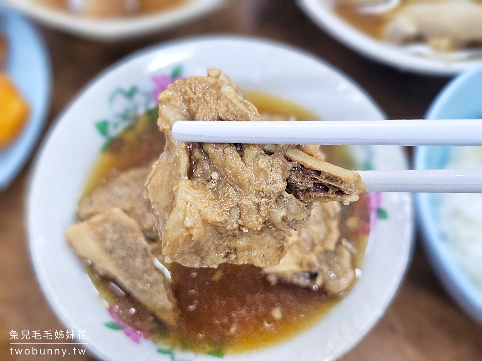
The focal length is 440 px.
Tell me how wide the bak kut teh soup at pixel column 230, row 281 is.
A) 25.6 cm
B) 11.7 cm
B) 11.7 cm

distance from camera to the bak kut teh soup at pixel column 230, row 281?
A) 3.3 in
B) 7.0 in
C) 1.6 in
B) 7.0 in

